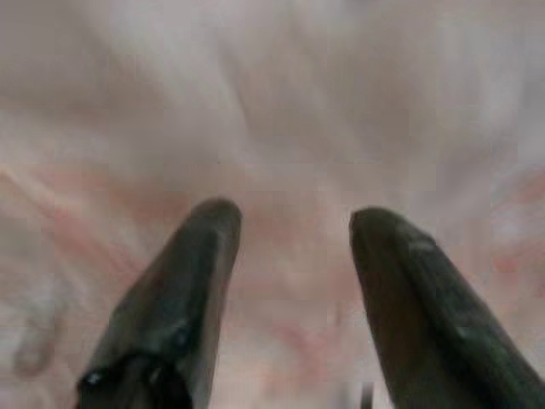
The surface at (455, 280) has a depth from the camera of 6.2 centimeters.
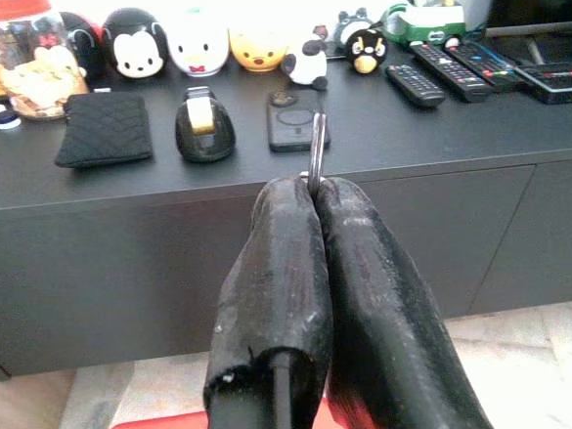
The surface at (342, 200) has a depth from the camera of 7.9 centimeters.
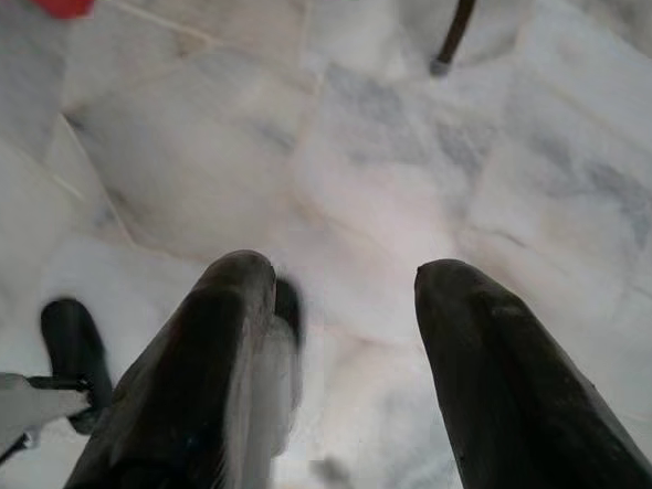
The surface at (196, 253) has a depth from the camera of 64.1 centimeters.
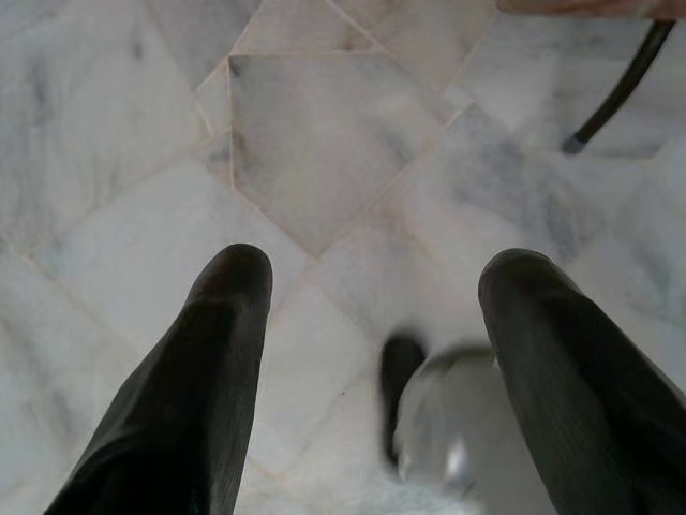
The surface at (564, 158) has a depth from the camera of 65.0 centimeters.
